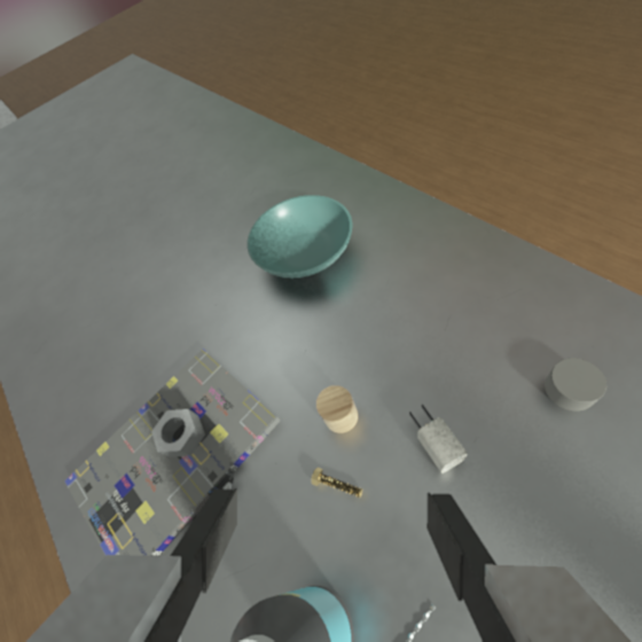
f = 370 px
distance from camera to the plug at (440, 443):
29.7cm
farther of the point at (607, 235) and the book at (161, 486):
The point at (607, 235)
farther-by the bowl at (299, 236) vs the cylinder at (337, 408):
16.7cm
3D distance between the bolt at (334, 483) and the bowl at (299, 236):
30.5cm
more distant: the nut at (171, 427) or the bolt at (334, 483):
The nut
depth reading for the point at (227, 96):
214.2cm
distance camera to the point at (111, 92):
88.2cm
